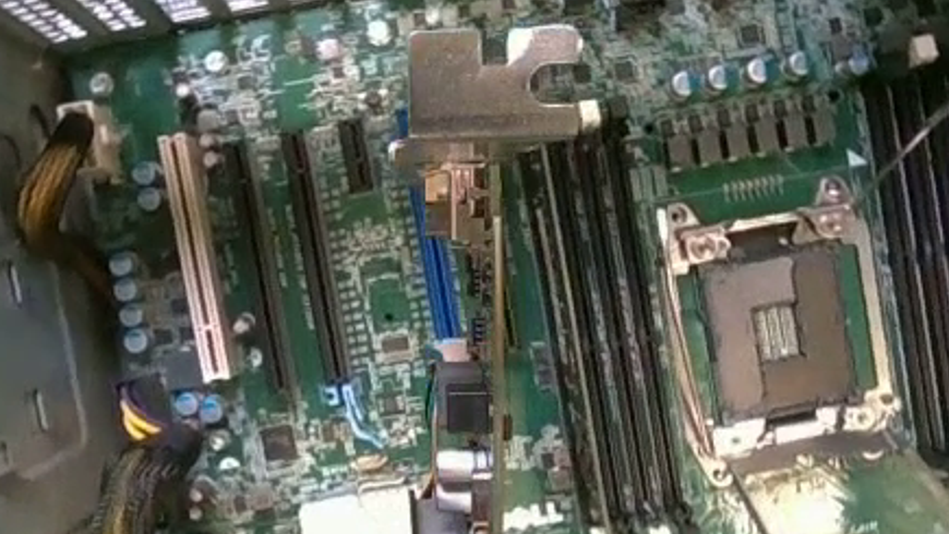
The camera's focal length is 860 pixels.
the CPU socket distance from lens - 304 mm.
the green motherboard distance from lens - 300 mm.
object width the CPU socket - 76 mm.
